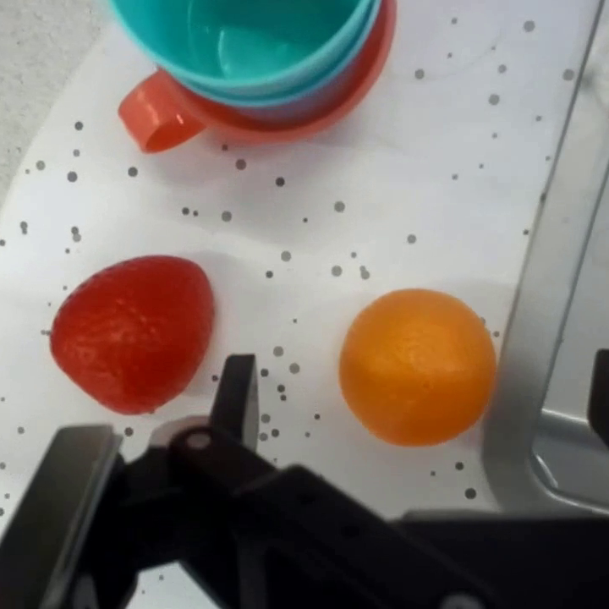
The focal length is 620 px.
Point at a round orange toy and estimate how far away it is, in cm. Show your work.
Pixel: (417, 353)
Edges: (339, 367), (495, 367)
Span in the image = 495 - 339 = 156 px
True span: about 4.0 cm
Distance from the camera = focal length * true span / span in the image = 620 * 4.0 / 156 = 15.9 cm
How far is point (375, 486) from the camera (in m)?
0.193
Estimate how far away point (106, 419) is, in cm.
20.0
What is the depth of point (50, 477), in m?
0.102
